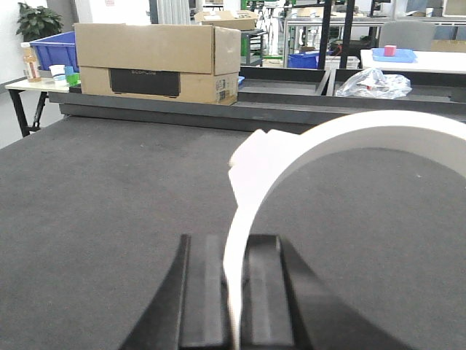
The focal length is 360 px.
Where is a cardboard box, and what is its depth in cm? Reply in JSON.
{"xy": [157, 63], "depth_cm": 108.7}
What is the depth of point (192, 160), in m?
0.906
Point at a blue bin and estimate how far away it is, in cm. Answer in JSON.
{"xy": [53, 45], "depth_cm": 184.5}
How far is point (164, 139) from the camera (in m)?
1.032
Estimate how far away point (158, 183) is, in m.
0.804
